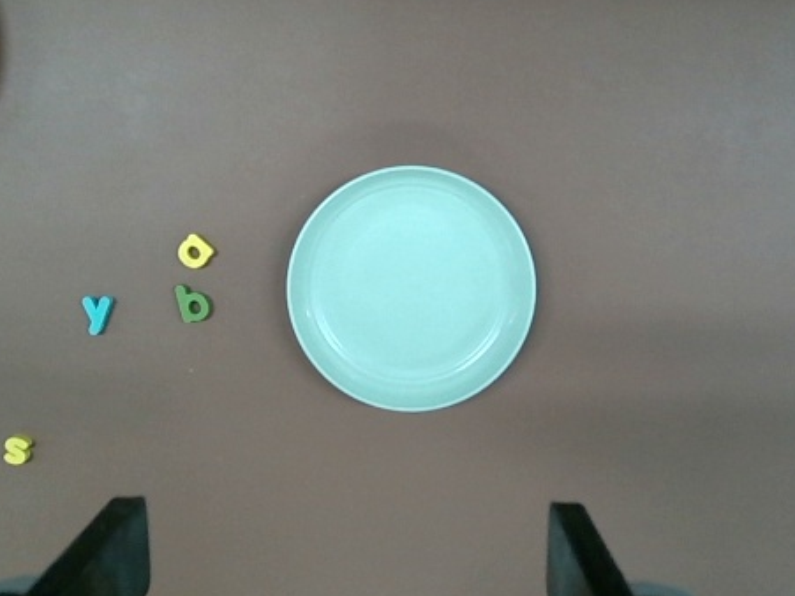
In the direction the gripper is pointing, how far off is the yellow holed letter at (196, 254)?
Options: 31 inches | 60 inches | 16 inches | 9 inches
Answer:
16 inches
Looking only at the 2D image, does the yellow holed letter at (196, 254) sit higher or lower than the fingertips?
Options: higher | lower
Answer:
higher
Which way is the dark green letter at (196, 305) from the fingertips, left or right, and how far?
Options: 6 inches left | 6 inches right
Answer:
6 inches left
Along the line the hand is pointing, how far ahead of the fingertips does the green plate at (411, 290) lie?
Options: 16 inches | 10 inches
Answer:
16 inches
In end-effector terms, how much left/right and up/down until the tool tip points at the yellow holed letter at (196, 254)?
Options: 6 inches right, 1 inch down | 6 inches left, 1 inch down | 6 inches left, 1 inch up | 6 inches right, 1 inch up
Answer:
6 inches left, 1 inch up
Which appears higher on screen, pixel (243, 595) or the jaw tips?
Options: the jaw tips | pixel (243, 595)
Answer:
the jaw tips
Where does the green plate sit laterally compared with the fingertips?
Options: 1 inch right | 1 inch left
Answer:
1 inch right
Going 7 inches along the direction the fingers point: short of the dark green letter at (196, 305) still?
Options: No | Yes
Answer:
Yes
